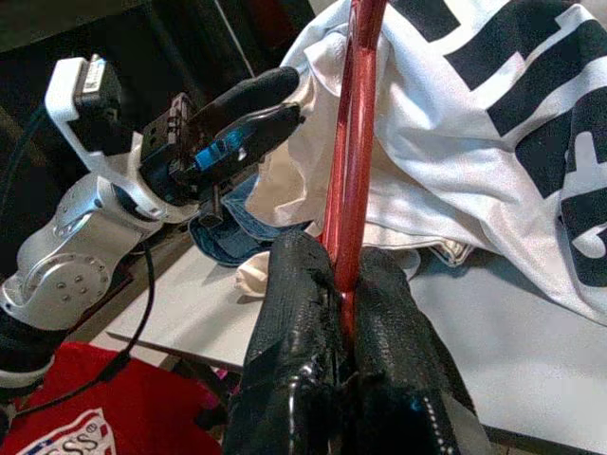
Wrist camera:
Is the camera more than 500 millimetres away from point (318,182)? Yes or no? no
Distance from point (210,279) to point (506,112) (millimetres)? Reply in plain English. Approximately 486 millimetres.
From where this photo was taken, how far away is point (506,112) (millimetres)? Reply in plain English. 229 millimetres, roughly.
